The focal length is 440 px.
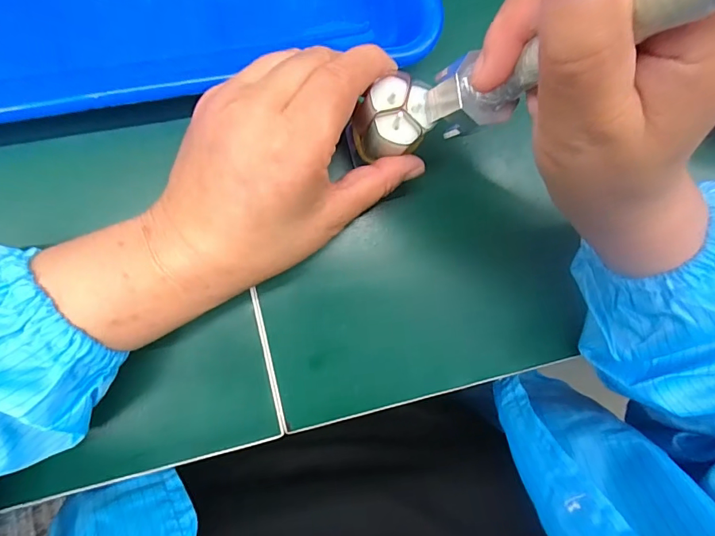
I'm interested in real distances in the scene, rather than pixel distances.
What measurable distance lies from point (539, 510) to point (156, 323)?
0.617 feet

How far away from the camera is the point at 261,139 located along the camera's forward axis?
0.548 ft

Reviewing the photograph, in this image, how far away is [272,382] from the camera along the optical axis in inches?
10.10

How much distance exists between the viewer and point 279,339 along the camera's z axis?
259 mm

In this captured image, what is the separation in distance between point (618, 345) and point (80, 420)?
0.27 m

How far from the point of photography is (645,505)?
0.20m

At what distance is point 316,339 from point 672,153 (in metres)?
0.19

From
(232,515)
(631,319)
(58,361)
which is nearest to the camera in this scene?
(58,361)

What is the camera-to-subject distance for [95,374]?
198 millimetres

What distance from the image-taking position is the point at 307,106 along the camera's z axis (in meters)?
0.17

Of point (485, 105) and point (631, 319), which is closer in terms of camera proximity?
point (485, 105)

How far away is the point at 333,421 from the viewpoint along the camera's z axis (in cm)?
26.5

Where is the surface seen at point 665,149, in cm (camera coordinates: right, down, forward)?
(10.0, -3.8, 14.2)

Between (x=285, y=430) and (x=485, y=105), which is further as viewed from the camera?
(x=285, y=430)

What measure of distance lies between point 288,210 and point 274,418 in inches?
5.41

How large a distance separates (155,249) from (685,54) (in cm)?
20.3

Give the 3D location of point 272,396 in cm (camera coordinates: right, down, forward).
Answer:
(-5.0, 7.5, 25.6)

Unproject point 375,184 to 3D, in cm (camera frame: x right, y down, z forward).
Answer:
(0.9, -4.1, 21.5)

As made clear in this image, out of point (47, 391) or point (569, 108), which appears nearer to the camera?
point (569, 108)

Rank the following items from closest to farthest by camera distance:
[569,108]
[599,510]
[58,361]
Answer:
[569,108], [599,510], [58,361]

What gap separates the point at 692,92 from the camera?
12.4 centimetres

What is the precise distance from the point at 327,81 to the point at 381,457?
204 millimetres

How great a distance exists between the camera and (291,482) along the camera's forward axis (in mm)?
237
